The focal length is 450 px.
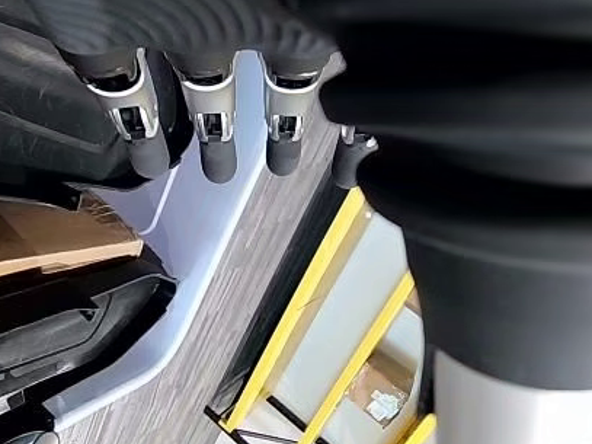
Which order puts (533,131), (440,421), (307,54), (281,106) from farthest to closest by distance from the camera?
(281,106), (307,54), (440,421), (533,131)

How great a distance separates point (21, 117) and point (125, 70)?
0.261 meters

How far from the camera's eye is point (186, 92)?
14.9cm

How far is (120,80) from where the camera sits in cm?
12.4

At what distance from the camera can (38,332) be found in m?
0.329

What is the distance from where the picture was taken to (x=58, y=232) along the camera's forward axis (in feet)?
1.210

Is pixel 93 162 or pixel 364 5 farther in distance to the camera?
pixel 93 162

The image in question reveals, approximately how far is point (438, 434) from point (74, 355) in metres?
0.394

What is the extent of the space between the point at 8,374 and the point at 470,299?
383mm

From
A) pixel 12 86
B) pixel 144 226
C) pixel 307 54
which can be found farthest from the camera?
pixel 144 226

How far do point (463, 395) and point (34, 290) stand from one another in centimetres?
35.7

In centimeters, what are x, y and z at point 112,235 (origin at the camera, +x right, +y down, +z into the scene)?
(-16.6, 1.2, 39.9)

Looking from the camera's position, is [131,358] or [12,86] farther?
[131,358]

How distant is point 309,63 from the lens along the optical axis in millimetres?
129

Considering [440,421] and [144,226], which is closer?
[440,421]

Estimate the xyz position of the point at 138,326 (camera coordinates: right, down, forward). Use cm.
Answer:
(-16.0, 10.7, 44.2)

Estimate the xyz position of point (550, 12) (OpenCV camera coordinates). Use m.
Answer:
(0.023, -0.019, 0.048)

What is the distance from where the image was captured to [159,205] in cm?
49.4

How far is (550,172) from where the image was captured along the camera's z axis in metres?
0.055

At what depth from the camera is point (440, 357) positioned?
0.072 meters

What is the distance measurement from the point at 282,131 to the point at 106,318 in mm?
308

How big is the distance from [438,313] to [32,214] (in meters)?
0.389

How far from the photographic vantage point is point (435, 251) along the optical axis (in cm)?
6.5
